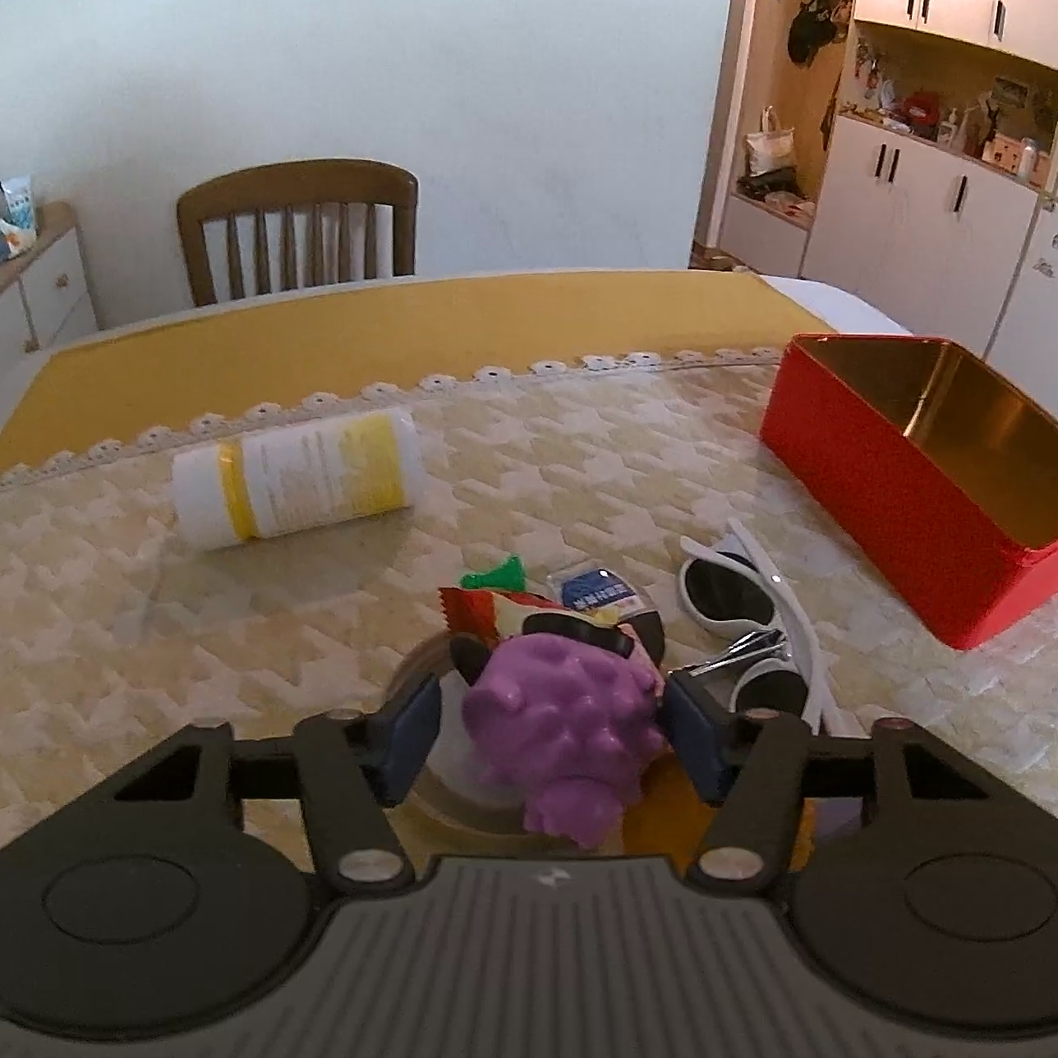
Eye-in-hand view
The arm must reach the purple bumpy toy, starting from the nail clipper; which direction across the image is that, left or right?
left
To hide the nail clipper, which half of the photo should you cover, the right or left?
right
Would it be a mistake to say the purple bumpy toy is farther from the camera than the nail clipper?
yes
